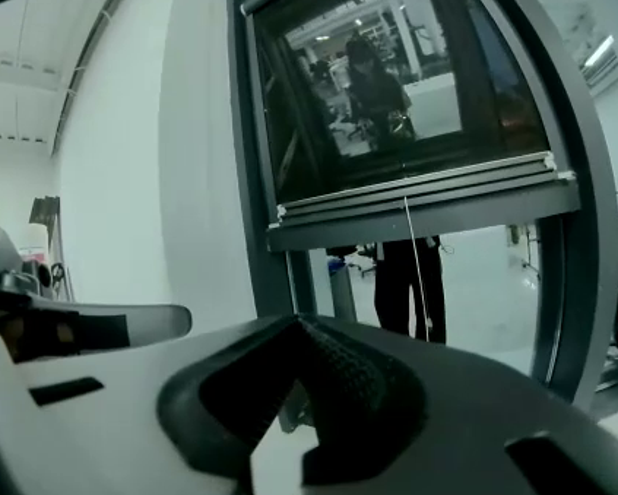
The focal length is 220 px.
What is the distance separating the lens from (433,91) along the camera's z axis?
388mm

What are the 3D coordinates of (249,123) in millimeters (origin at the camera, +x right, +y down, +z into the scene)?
(-174, -357, 559)

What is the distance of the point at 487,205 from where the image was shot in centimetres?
36.8

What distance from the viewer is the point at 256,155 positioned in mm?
582

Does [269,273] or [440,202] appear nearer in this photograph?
[440,202]

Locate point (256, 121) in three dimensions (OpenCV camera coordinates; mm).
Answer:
(-154, -366, 568)

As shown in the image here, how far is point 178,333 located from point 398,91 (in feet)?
1.943

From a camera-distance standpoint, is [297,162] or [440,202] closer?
[440,202]

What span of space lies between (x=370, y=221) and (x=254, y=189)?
0.317 metres

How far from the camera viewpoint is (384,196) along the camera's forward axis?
0.455m

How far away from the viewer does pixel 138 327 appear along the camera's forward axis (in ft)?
0.358

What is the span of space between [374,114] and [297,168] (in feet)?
0.793

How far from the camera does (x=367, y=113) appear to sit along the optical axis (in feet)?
1.520

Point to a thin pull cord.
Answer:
(412, 240)

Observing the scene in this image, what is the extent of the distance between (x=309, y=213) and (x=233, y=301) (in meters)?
0.274

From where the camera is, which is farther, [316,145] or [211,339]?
[316,145]

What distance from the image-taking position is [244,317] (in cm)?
50.5

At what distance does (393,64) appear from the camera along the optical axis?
409mm
